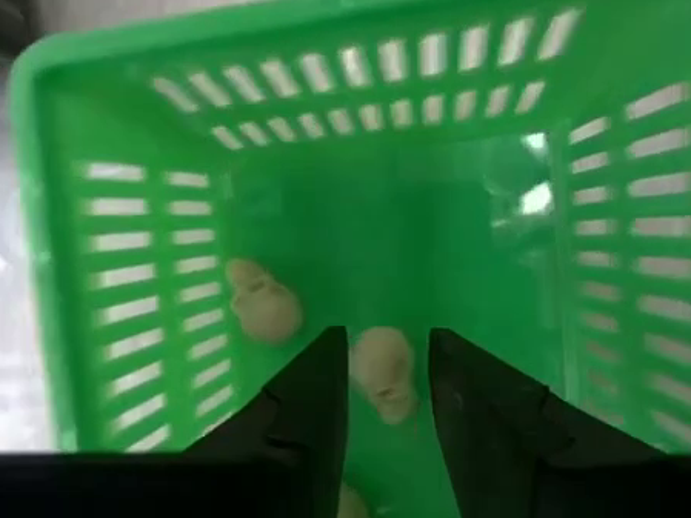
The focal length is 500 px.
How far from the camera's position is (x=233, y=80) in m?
0.090

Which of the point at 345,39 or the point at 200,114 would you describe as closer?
the point at 345,39

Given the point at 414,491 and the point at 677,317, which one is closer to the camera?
the point at 677,317

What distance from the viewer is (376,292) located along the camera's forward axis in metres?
0.131

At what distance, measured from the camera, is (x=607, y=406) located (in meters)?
0.113

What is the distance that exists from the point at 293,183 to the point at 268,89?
39 mm

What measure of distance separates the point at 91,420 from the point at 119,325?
1.8 centimetres

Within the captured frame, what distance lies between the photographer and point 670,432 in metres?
0.089

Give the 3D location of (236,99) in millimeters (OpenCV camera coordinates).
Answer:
(-21, -31, 97)

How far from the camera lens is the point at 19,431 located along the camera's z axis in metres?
0.156

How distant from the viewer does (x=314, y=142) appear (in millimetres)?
124

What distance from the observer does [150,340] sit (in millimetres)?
103

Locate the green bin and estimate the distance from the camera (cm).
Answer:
(619, 274), 10.1 cm

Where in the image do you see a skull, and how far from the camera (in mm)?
[383,372], 124 mm

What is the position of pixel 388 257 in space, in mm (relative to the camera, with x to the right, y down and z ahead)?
(11, 0, 130)

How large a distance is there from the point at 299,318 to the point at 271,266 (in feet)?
0.055

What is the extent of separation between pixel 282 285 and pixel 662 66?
92 millimetres

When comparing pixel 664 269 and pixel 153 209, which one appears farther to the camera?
pixel 153 209

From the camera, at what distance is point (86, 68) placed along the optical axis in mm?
82
